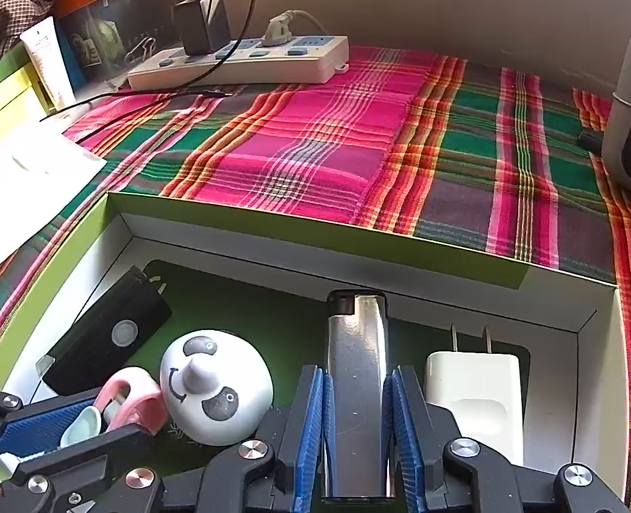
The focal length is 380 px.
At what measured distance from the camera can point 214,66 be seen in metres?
0.326

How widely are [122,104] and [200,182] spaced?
244 mm

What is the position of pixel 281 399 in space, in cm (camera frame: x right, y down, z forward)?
(-1.3, 5.3, 13.2)

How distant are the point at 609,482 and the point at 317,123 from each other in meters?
0.263

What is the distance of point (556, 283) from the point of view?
11.4 centimetres

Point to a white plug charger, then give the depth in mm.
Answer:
(475, 392), 103 mm

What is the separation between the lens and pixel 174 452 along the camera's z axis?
0.401 ft

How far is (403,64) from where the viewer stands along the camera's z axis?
33.0 cm

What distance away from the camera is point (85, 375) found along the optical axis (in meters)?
0.131

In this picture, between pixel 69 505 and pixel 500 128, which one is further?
pixel 500 128

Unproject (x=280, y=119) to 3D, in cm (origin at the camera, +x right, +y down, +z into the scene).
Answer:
(-2.8, -10.5, 27.2)

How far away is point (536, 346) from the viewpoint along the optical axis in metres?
0.128

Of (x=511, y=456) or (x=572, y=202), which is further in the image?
(x=572, y=202)

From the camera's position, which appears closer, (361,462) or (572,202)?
(361,462)

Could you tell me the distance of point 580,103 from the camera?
0.881ft

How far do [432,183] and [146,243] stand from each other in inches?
6.51

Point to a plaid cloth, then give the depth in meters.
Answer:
[331,148], 0.236 meters

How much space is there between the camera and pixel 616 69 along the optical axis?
0.871 feet

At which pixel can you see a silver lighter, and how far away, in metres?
[357, 362], 0.124 metres

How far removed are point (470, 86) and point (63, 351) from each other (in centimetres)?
34.9
